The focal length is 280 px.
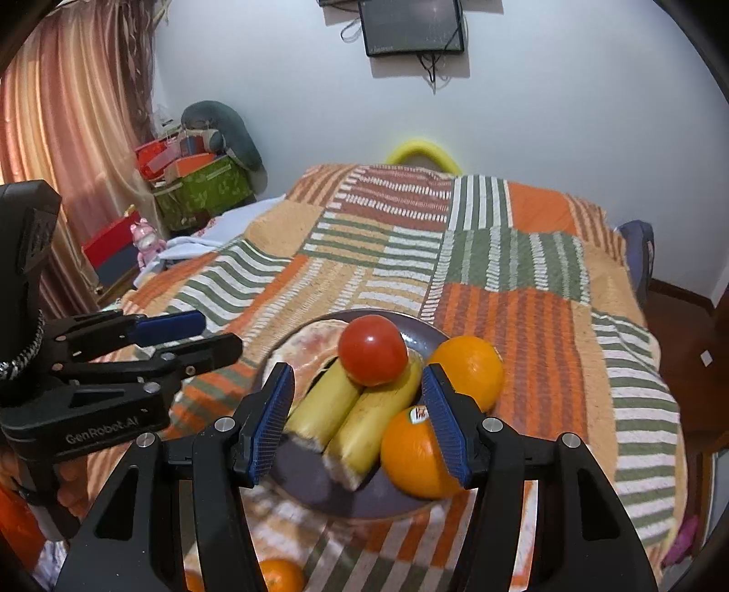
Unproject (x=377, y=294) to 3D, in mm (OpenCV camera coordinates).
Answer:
(24, -9, 330)

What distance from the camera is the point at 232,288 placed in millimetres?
353

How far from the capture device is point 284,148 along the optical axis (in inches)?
51.16

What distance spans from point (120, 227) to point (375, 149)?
111.4 centimetres

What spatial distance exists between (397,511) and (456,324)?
19.3 cm

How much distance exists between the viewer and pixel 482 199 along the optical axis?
0.431 metres

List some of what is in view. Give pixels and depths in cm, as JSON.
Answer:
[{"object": "tomato", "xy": [373, 350], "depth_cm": 17.9}, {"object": "plate", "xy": [423, 334], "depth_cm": 25.2}]

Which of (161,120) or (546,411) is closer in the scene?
(546,411)

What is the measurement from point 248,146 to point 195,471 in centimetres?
158.2

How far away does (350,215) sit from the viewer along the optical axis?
441 mm

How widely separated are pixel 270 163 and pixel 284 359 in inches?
58.23

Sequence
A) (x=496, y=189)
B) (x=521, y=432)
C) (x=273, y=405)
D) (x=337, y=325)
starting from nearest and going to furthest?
(x=273, y=405) < (x=521, y=432) < (x=337, y=325) < (x=496, y=189)

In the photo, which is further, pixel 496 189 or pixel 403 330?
pixel 496 189

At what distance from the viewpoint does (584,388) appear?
0.619 feet

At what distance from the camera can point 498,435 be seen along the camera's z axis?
68mm

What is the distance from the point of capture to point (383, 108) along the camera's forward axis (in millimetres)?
1006

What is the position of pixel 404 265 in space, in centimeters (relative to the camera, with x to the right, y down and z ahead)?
(6.4, -4.8, 36.3)

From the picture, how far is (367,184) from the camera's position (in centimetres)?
48.6
